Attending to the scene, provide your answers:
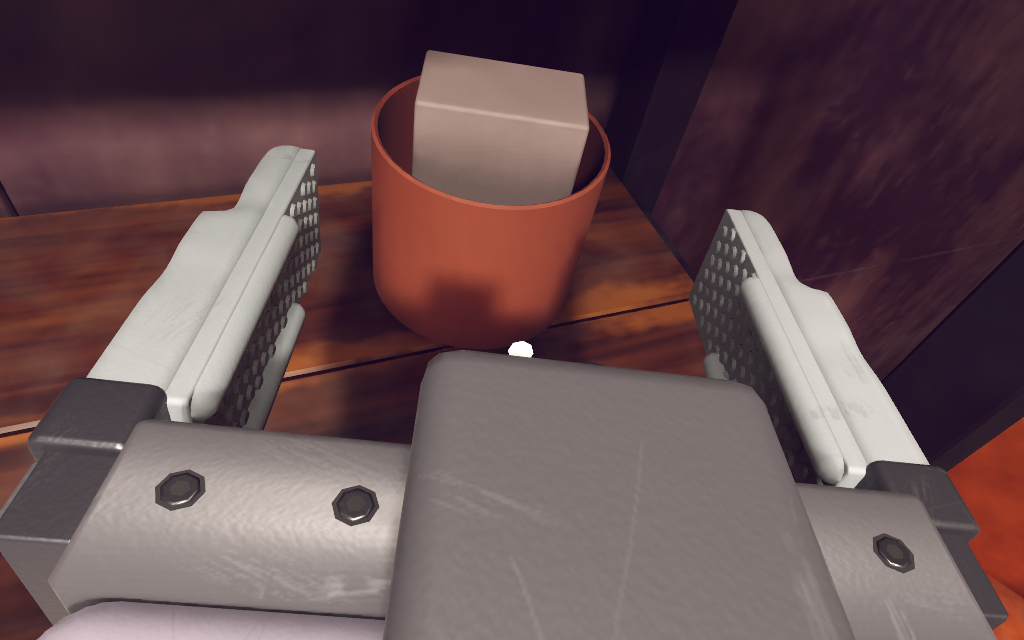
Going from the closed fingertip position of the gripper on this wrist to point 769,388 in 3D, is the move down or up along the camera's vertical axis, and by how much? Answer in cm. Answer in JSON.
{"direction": "down", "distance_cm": 3.5}

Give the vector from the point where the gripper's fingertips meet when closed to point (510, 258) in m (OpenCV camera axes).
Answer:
(-0.002, -0.007, 0.150)

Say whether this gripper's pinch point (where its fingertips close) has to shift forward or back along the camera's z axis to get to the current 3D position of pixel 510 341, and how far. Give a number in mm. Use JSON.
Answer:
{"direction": "forward", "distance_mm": 202}

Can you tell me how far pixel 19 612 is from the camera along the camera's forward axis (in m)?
0.242

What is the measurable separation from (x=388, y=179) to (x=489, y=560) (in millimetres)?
275

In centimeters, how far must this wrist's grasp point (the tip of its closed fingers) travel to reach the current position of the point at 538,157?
15.8

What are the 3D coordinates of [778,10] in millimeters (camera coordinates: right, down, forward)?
(196, -228, 473)

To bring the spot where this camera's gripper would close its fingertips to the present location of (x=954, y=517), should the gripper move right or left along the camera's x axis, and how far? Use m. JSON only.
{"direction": "right", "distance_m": 0.060}

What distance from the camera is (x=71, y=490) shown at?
75mm

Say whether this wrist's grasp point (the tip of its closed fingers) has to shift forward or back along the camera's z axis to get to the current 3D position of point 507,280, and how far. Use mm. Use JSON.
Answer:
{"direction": "forward", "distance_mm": 162}

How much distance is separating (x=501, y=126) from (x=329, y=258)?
0.488 feet

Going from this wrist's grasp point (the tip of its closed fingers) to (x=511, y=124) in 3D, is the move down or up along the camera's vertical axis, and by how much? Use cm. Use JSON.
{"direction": "up", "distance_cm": 6.7}

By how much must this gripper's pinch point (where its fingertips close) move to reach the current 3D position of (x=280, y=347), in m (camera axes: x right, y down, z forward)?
(-0.047, 0.028, -0.030)

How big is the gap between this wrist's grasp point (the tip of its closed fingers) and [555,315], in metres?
0.220

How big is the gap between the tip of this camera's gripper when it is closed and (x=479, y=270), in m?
0.155

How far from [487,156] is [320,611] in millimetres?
266

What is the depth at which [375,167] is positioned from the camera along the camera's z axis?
1.017ft

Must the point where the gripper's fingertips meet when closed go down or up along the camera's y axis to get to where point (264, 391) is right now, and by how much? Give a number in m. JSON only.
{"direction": "down", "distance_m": 0.035}

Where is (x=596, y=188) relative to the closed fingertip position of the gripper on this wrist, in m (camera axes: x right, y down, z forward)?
(0.039, -0.041, 0.152)

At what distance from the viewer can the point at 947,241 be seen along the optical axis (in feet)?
2.862
